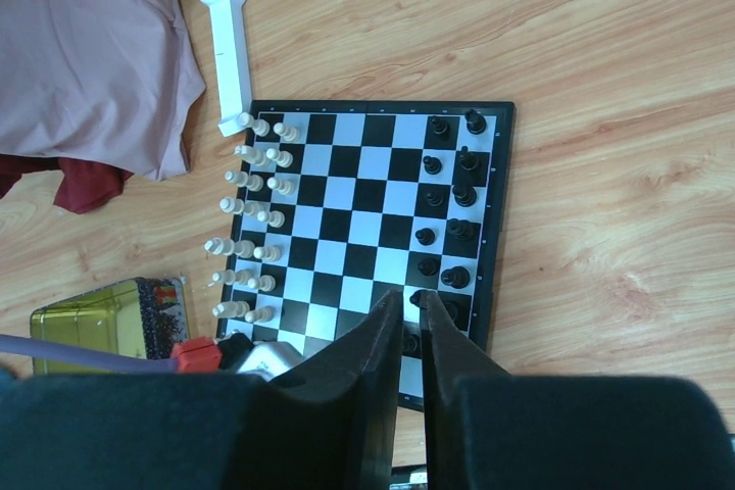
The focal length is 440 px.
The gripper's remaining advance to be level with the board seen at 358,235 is 19.4 centimetres.
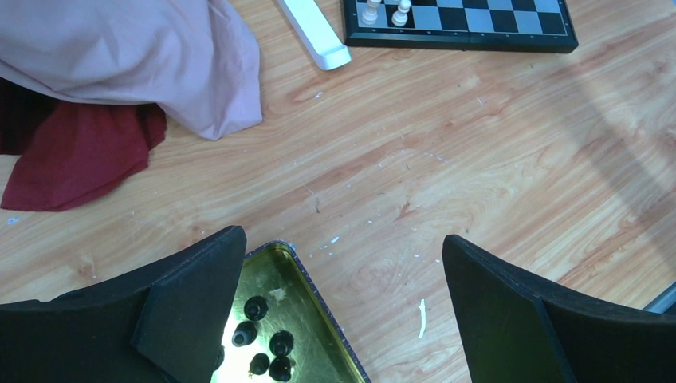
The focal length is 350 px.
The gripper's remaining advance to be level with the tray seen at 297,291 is 4.5 centimetres.
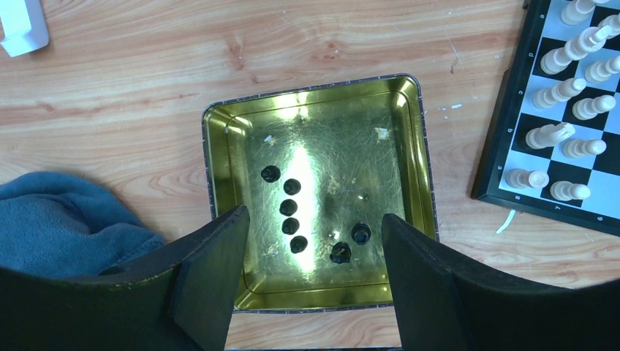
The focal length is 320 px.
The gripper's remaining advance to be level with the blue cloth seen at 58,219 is 5.7 centimetres.
